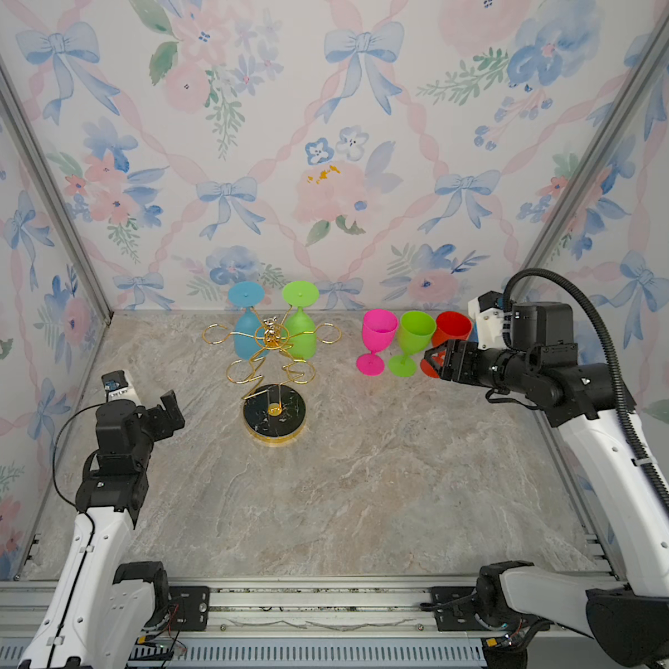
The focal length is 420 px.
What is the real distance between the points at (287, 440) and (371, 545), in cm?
28.2
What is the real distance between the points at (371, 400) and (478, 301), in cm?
44.6
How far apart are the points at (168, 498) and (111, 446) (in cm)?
34.3
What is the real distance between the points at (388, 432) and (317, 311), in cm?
43.2
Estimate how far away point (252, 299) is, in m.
0.84
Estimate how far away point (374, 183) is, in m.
0.97
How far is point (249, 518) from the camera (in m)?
0.86
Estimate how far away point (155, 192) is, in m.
0.98
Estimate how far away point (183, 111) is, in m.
0.85
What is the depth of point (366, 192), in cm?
98.7
